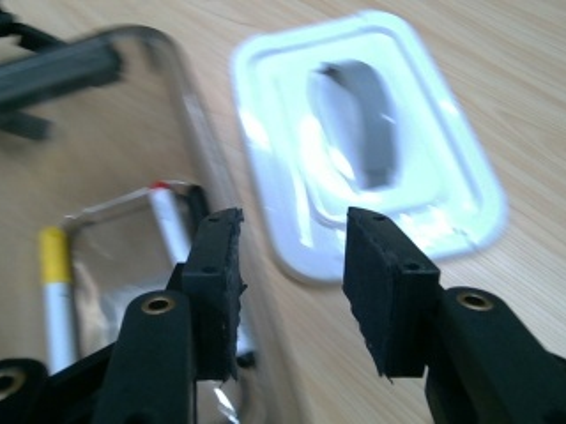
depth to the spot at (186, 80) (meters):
0.186
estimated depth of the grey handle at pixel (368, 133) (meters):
0.273
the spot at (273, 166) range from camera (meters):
0.297
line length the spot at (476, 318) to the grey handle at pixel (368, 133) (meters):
0.222
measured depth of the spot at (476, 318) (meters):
0.065
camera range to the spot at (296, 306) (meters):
0.262
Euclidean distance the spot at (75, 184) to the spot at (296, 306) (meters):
0.207
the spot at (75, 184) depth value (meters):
0.309
